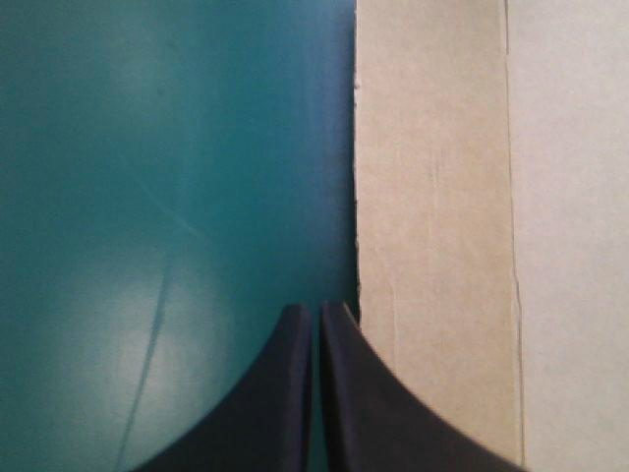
In camera coordinates, point <231, 132> has a depth of 27.1 cm.
From the lens, point <523, 426> is about 23.9 cm away.
From where the picture was taken, point <145, 386> is about 25.3 cm away.
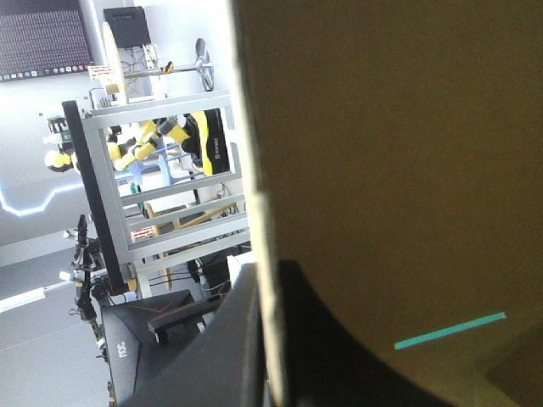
In camera coordinates, point <104, 215> has a depth of 167.4 cm.
From the lens, point <156, 246> is about 183.4 cm away.
From where the picture was taken, point <51, 87> is about 440.6 cm away.
